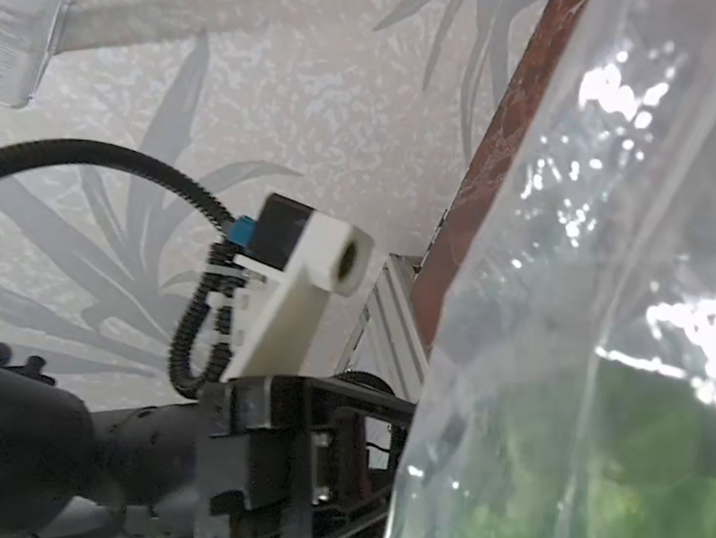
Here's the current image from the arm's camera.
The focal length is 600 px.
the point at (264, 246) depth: 30 centimeters.
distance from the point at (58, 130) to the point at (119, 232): 10 centimeters.
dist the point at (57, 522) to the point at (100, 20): 43 centimeters.
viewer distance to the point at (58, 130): 65 centimeters.
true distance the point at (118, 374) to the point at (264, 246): 54 centimeters.
